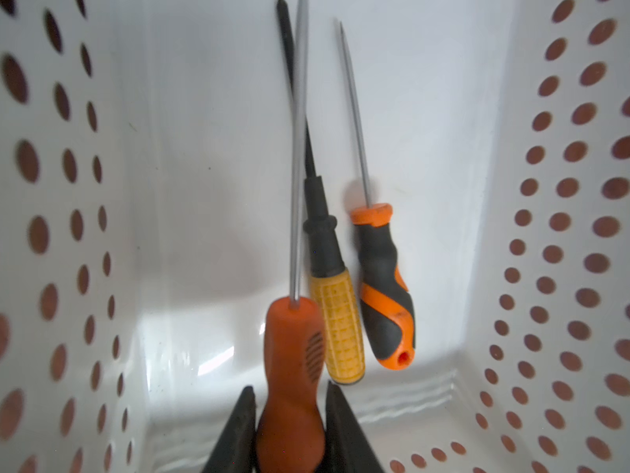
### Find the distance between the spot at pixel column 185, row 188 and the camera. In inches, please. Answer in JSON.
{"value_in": 4.4}

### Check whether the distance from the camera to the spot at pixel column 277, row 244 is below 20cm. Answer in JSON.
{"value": true}

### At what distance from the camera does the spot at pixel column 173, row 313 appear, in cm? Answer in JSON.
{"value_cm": 11.9}

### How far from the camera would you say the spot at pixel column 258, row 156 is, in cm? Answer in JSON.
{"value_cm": 12.1}

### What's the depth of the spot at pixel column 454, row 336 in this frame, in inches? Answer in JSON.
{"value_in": 7.2}

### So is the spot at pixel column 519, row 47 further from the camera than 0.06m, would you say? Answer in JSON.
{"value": true}

